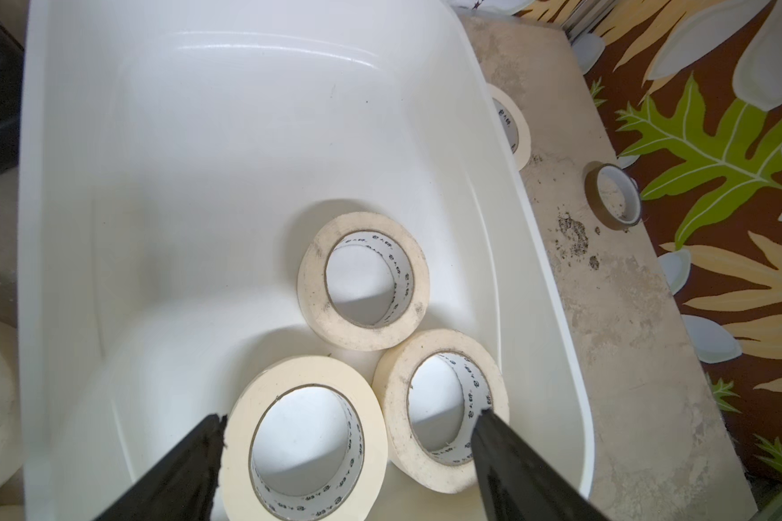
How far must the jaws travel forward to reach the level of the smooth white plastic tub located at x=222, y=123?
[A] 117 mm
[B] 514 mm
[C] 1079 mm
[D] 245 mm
D
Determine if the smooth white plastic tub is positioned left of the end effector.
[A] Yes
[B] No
A
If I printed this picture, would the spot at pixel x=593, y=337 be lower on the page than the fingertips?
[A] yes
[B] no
B
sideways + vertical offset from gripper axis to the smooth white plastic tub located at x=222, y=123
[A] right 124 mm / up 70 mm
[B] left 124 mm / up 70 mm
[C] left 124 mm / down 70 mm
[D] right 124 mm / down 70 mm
B
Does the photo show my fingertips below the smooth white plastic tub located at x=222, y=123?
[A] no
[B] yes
B
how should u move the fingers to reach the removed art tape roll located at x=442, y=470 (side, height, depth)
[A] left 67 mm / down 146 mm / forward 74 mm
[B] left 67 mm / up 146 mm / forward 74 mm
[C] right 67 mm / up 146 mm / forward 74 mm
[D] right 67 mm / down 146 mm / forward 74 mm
D
